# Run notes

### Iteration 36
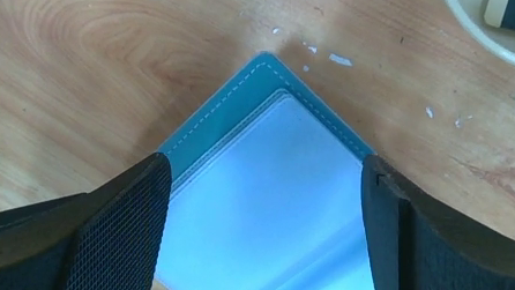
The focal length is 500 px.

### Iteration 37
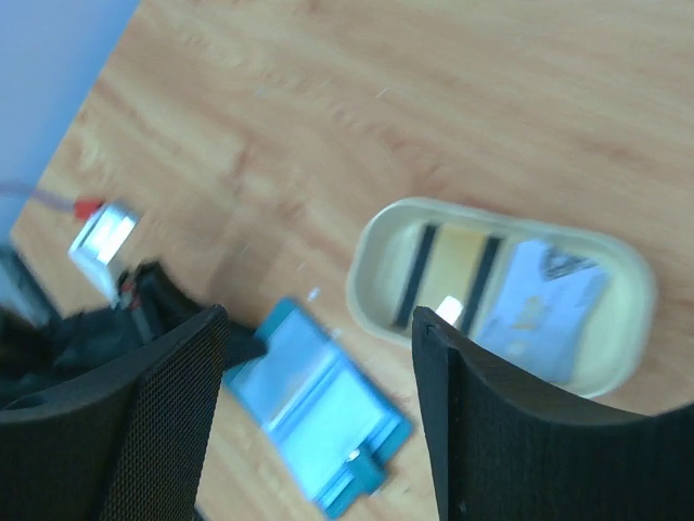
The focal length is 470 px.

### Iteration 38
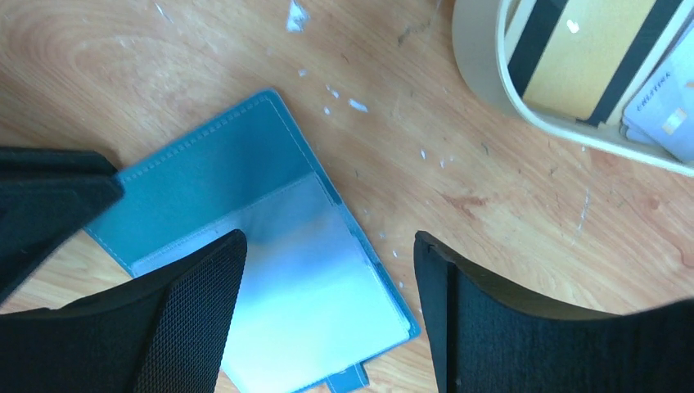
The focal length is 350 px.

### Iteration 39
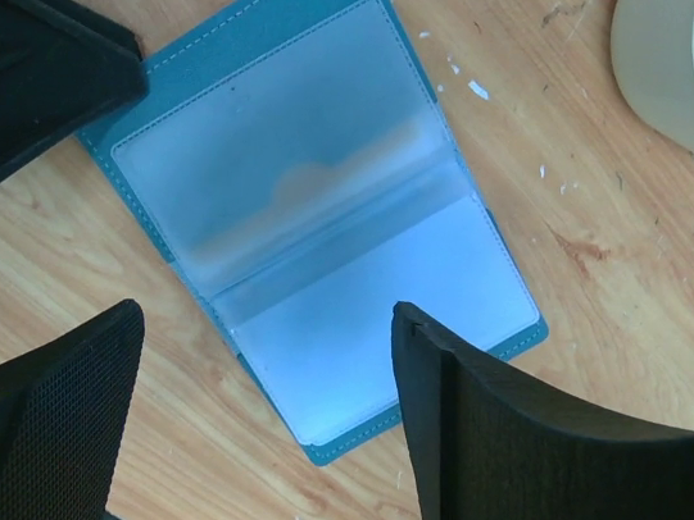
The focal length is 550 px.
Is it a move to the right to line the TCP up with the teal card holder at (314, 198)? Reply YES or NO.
YES
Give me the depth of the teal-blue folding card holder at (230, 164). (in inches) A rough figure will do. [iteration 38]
6
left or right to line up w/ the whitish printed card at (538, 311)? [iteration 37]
right
